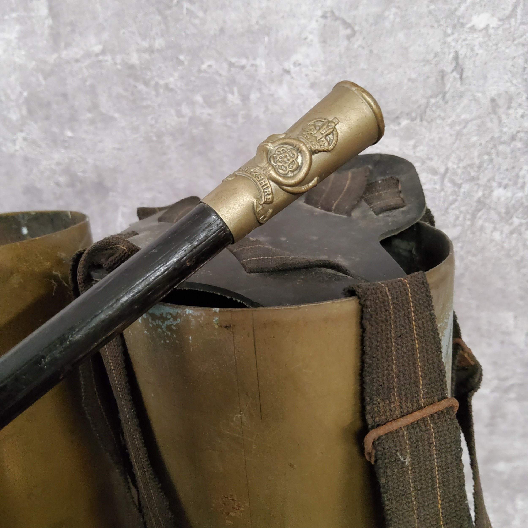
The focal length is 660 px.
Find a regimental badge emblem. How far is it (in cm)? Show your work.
Position in the image: (287, 162)
Opposite edges: (253, 205), (336, 117)
Size in pixels = sqrt((336 - 253)^2 + (205 - 117)^2) = 121 px
True size: about 3.9 cm
Distance = focal length * true size / size in pixels = 660 * 3.9 / 121 = 21.3 cm
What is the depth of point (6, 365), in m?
0.197
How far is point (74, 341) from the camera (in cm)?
19.8
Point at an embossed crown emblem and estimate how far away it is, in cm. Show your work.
Position in the image: (320, 134)
Opposite edges: (305, 143), (338, 122)
Size in pixels = sqrt((338 - 305)^2 + (143 - 122)^2) = 39 px
True size: about 1.3 cm
Distance = focal length * true size / size in pixels = 660 * 1.3 / 39 = 22.0 cm
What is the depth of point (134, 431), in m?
0.249
